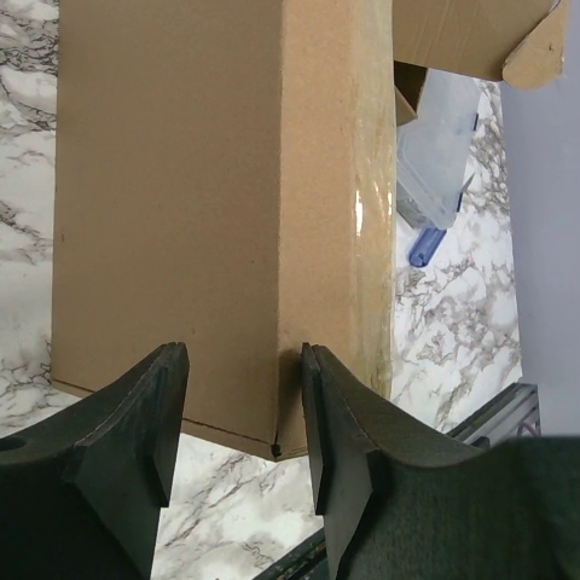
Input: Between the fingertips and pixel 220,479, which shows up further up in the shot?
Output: the fingertips
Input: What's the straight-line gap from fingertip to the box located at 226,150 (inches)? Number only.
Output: 2.8
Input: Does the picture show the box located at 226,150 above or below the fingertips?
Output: above
